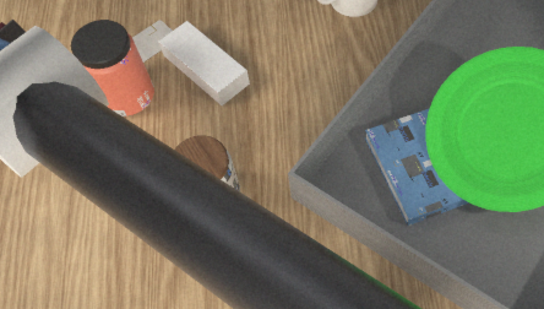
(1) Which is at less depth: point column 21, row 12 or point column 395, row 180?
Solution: point column 395, row 180
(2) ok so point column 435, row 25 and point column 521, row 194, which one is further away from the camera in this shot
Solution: point column 435, row 25
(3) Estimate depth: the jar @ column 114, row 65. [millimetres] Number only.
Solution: 870
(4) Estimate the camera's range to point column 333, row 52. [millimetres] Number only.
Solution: 996
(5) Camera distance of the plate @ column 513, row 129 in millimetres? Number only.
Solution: 814
